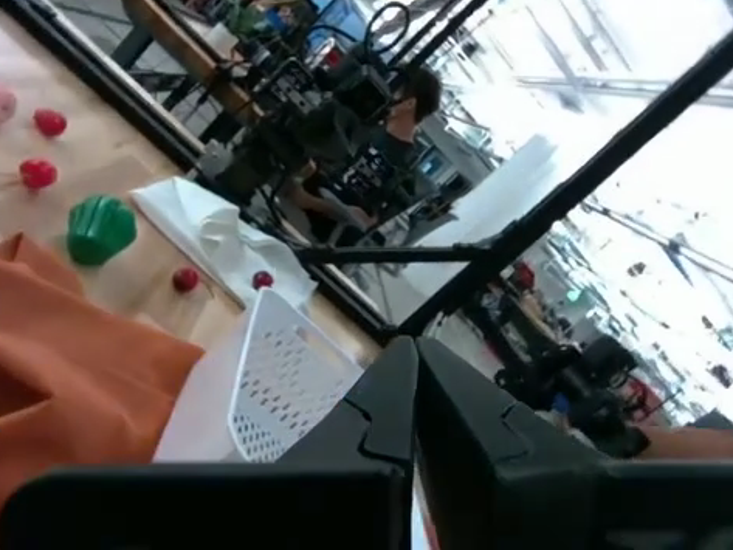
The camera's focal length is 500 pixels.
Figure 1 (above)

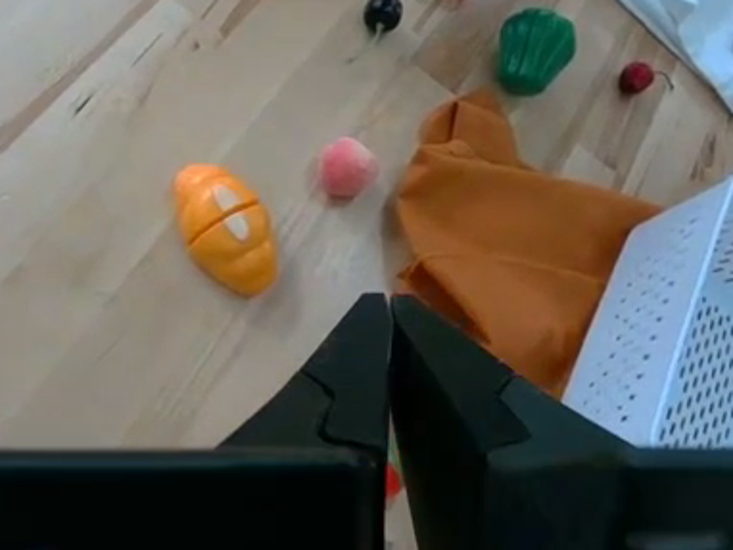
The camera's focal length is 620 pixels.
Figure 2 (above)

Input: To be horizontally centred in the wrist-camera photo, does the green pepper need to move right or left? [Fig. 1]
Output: Right
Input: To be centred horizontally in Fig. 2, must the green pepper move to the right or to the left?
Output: Left
